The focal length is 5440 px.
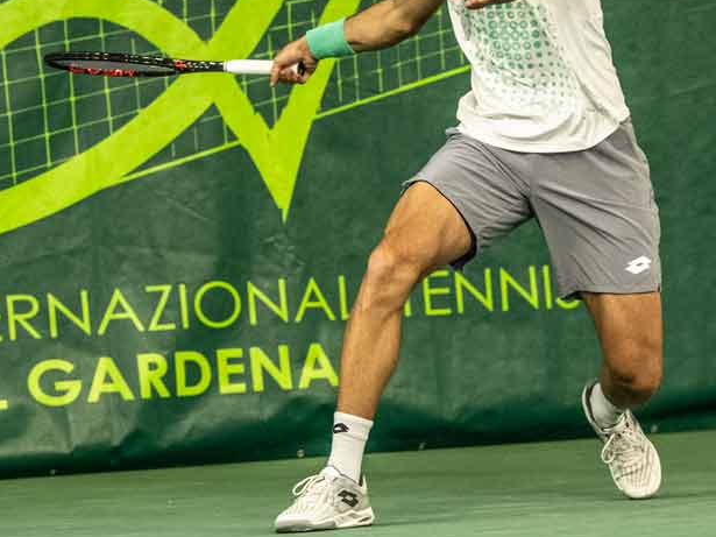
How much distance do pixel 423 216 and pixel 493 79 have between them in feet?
1.69

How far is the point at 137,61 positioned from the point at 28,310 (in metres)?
2.23

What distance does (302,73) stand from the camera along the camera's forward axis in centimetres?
1226

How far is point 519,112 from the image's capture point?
12.3 m

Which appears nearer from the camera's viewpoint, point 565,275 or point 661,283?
point 565,275

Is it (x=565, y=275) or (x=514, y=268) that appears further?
(x=514, y=268)

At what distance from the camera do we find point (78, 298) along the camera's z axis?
15544mm

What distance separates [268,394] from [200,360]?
26cm

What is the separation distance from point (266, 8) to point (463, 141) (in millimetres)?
3486

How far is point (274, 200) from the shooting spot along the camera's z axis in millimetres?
15845

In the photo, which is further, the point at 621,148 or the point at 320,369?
the point at 320,369

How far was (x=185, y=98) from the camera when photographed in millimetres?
15759

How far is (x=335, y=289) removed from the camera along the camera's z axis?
52.3ft

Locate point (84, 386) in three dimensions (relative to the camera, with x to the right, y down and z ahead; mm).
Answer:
(-781, 335, 15572)

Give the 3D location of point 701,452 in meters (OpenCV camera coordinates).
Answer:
(0.97, 0.52, 15.39)

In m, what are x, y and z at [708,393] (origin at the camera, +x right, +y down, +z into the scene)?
(1.07, 0.38, 16.57)

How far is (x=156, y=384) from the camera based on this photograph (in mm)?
15669

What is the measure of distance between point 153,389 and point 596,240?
3544 mm

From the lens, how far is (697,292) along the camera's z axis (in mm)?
16518

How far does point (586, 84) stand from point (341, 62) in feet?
12.3

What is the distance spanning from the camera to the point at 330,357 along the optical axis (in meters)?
16.0
